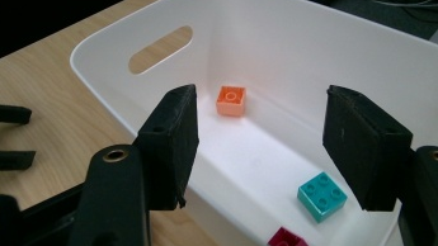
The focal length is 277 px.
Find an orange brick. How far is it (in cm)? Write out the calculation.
Position in the image: (233, 100)
Opposite edges: (216, 101), (244, 101)
Span in pixels = 244 − 216 = 28 px
Real span ≈ 3.4 cm
Distance = focal length × real span ÷ span in pixels = 277 × 3.4 ÷ 28 = 33.6 cm
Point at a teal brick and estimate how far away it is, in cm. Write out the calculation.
Position in the image: (321, 196)
Opposite edges: (309, 180), (334, 212)
Span in pixels = √((334 − 309)² + (212 − 180)²) = 41 px
Real span ≈ 3.5 cm
Distance = focal length × real span ÷ span in pixels = 277 × 3.5 ÷ 41 = 23.6 cm
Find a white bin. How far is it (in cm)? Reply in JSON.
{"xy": [414, 65], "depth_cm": 20.6}
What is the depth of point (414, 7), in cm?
174.0
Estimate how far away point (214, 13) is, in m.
0.314
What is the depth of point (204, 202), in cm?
13.1
